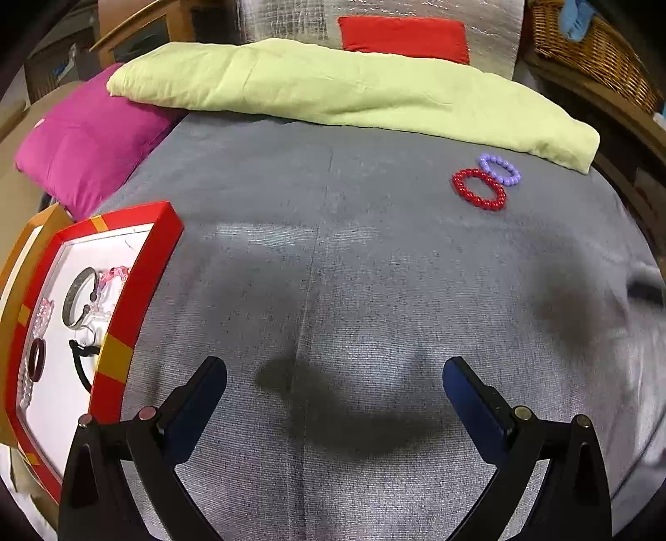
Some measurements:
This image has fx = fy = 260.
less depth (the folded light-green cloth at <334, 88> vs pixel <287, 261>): pixel <287, 261>
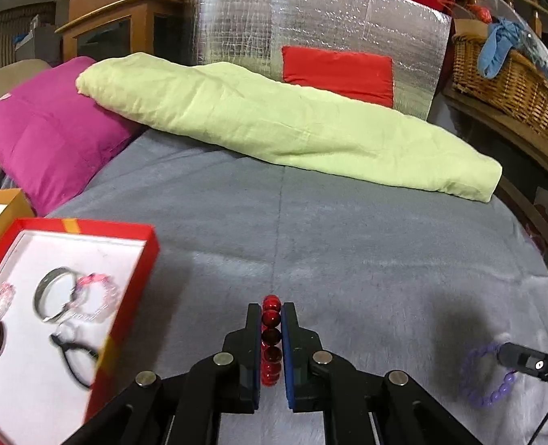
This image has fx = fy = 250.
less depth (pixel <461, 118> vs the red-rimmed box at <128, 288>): the red-rimmed box at <128, 288>
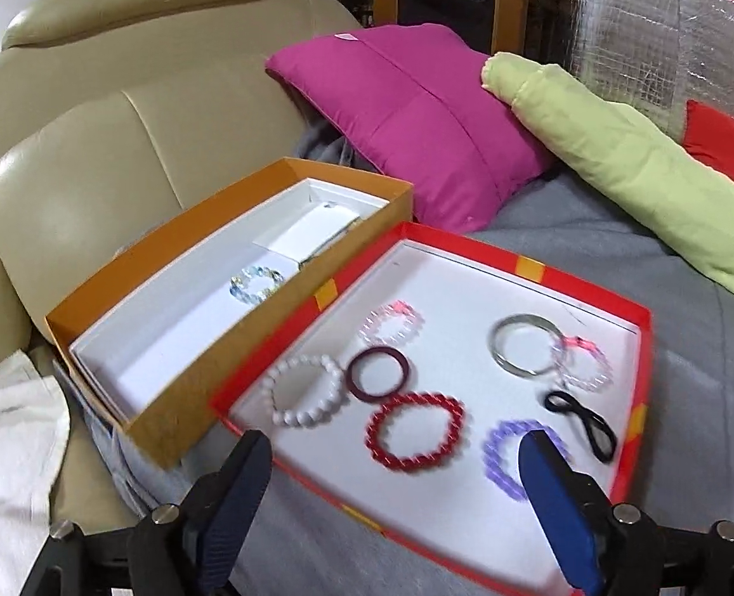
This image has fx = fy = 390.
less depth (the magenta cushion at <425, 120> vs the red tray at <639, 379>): the red tray
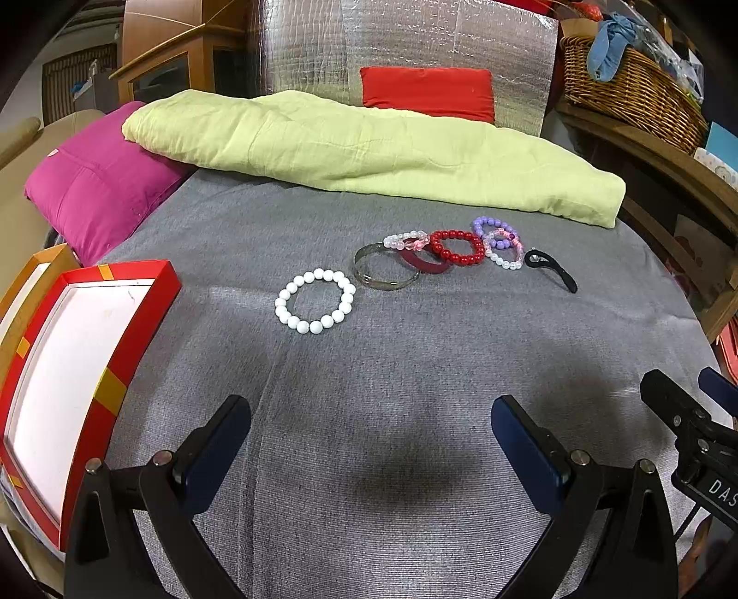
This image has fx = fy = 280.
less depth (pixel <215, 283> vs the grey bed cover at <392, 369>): the grey bed cover at <392, 369>
